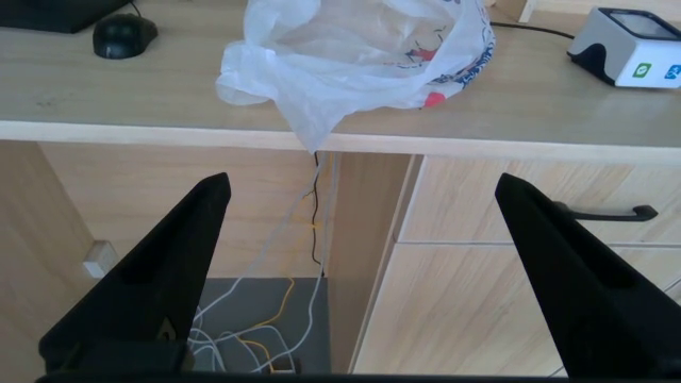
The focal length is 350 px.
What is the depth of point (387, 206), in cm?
40.7
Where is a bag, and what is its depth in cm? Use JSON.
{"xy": [355, 73], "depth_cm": 25.6}
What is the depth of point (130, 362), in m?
0.061
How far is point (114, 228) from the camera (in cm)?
98.3
